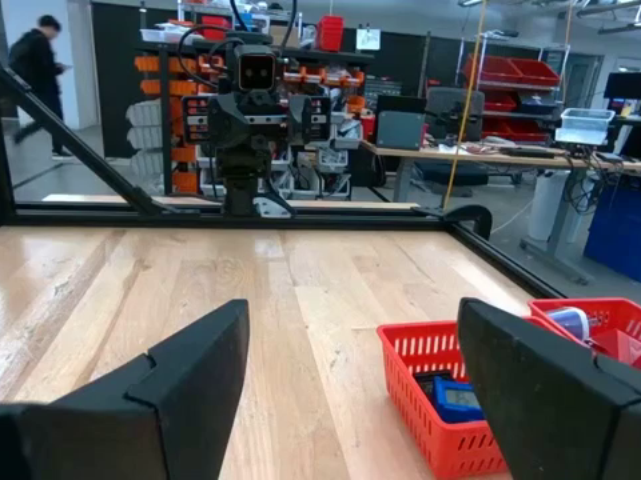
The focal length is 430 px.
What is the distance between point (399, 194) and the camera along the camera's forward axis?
273.0cm

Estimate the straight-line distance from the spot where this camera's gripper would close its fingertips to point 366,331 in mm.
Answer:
351

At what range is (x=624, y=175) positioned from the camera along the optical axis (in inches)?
111.85

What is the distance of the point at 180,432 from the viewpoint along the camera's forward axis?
0.213 feet

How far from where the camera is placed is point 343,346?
420 millimetres

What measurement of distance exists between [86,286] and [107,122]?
3.549 meters

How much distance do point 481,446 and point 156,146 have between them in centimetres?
264.6

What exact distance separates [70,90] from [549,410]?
495.6 centimetres

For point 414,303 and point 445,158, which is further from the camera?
point 445,158

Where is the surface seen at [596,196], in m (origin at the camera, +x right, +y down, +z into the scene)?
(1.812, -0.285, 2.860)

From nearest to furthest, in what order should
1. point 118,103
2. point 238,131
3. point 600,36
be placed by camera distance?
point 238,131
point 118,103
point 600,36

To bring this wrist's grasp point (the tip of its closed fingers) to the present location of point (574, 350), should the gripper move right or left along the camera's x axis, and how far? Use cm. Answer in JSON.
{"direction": "right", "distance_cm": 3.6}

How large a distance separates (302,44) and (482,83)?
2.280m

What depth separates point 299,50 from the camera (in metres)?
2.146

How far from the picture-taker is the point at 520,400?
0.080 metres

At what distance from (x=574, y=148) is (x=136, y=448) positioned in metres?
3.004

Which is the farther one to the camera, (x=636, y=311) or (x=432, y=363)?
(x=636, y=311)

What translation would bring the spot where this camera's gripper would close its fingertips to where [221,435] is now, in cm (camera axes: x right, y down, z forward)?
(-2.7, 1.9, -2.6)

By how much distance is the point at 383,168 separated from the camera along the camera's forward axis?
138.94 inches

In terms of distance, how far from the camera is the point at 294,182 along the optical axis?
241.7cm

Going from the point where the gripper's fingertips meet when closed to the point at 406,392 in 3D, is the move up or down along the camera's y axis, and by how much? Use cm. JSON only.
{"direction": "down", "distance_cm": 9.3}

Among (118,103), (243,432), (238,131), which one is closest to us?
(243,432)

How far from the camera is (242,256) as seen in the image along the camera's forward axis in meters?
0.610

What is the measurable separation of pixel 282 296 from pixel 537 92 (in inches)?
165.53

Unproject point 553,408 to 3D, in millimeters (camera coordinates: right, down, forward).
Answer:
(38, 28, 71)

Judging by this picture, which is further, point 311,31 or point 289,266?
point 311,31

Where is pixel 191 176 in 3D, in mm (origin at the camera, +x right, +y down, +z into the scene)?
(-799, -392, 2652)
